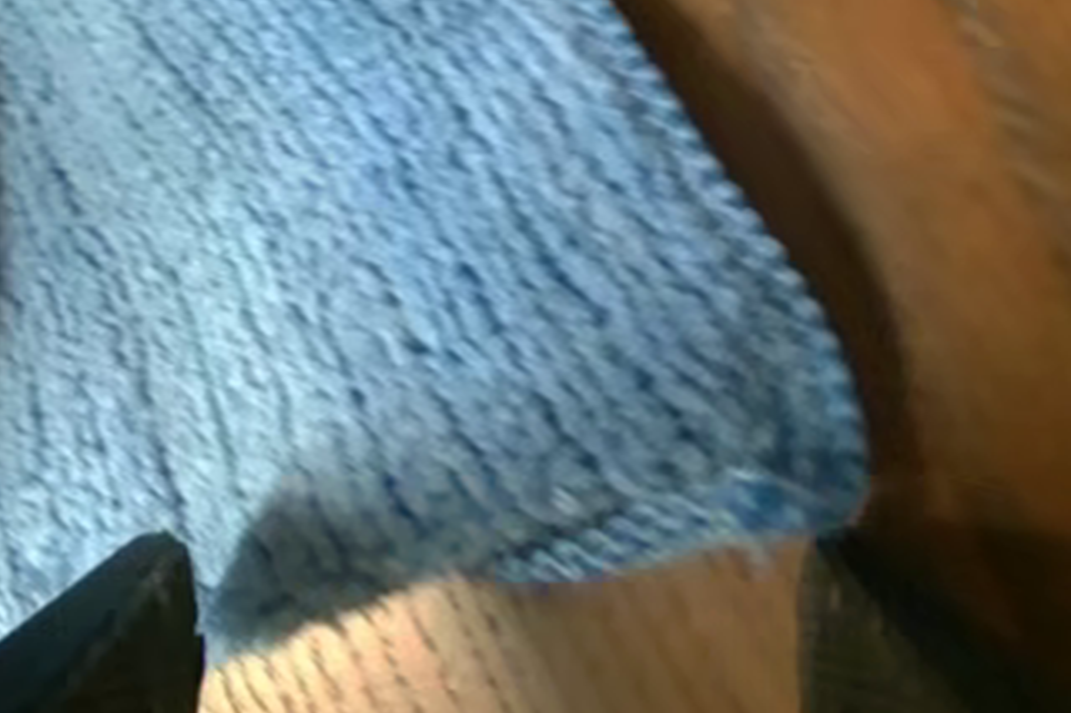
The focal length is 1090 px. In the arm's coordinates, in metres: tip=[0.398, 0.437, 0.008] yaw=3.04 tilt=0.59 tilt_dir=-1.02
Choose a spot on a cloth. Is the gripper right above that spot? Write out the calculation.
Cloth: pixel (75, 182)
Spot straight below the gripper: (532, 575)
Error right in the picture: about -0.059 m
Error up in the picture: about 0.040 m
Picture right, in the arm's axes = (cos(yaw), sin(yaw)) = (cos(3.04), sin(3.04)) = (-0.995, 0.101)
Picture up, in the arm's axes = (-sin(yaw), cos(yaw)) = (-0.101, -0.995)
Move = error right * picture right + error up * picture up = -0.059 * (-0.995, 0.101) + 0.040 * (-0.101, -0.995) = (0.055, -0.046) m
New position = tip + move = (0.398, 0.437) + (0.055, -0.046) = (0.453, 0.391) m
Distance to move = sqrt(0.055^2 + (-0.046)^2) = 0.072 m
Lined up (within 0.02 m)? 0.072 >= 0.02, so no
